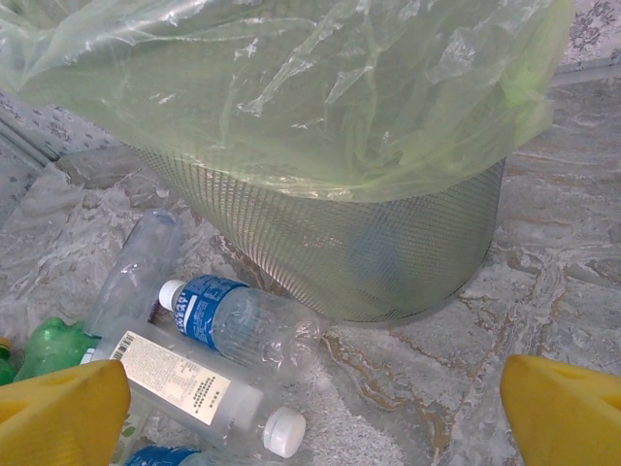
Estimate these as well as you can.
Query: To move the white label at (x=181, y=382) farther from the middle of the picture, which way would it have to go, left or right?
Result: left
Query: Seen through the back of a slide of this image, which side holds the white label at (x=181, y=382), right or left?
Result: right
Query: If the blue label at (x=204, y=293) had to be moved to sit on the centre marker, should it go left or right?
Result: right
